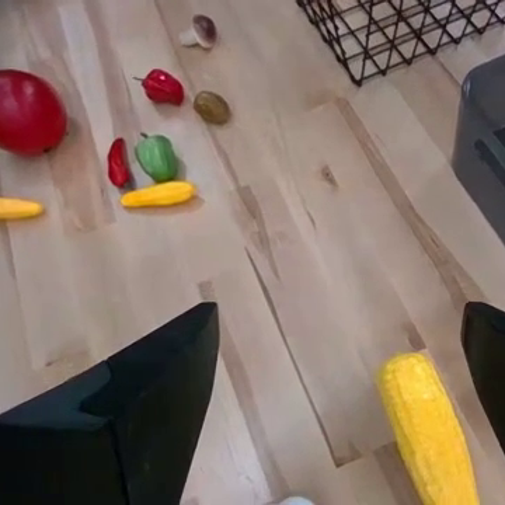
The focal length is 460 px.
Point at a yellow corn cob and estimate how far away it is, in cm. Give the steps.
Position in the image: (427, 429)
Endpoints: (395, 443), (459, 422)
Apparent span = sqrt((459 - 395)^2 + (443 - 422)^2) = 67 px
True span: about 3.9 cm
Depth = focal length * true span / apparent span = 460 * 3.9 / 67 = 26.8 cm
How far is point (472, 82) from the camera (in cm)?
30.2
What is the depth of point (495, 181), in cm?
30.3
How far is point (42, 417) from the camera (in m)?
0.058
